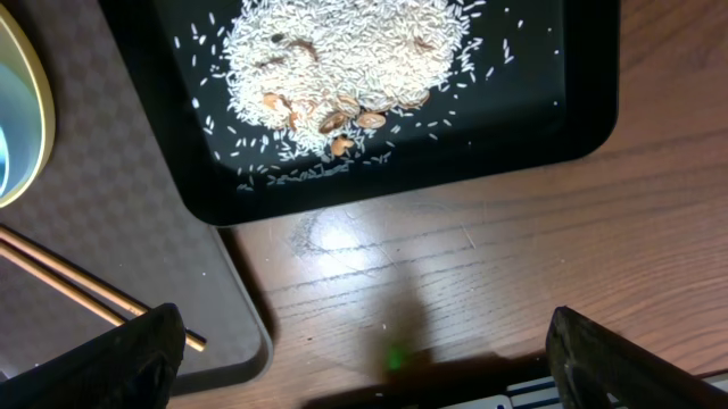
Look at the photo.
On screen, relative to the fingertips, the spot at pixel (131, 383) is lower.
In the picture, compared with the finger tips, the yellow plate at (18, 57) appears higher.
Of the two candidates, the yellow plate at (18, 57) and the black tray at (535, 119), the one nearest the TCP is the black tray.
